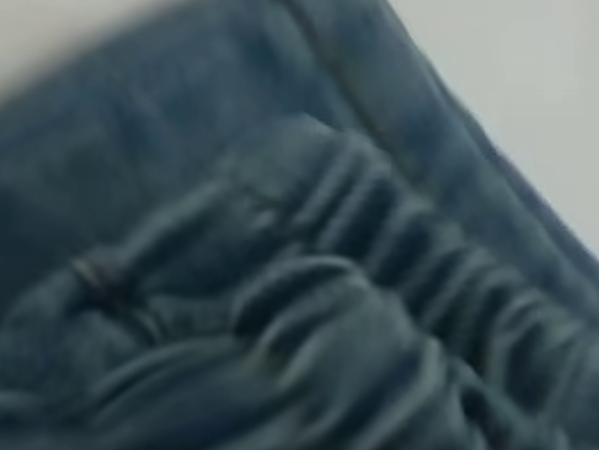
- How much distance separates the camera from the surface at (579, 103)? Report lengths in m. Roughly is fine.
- ~0.30 metres.
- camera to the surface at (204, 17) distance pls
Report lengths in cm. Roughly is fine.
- ~30 centimetres.
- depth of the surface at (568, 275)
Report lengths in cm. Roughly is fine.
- ~29 centimetres.
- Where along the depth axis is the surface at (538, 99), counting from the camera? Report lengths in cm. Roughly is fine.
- ~30 centimetres.
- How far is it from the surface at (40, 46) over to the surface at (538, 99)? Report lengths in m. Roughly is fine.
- ~0.10 metres.
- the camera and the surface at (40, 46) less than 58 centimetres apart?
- Yep.
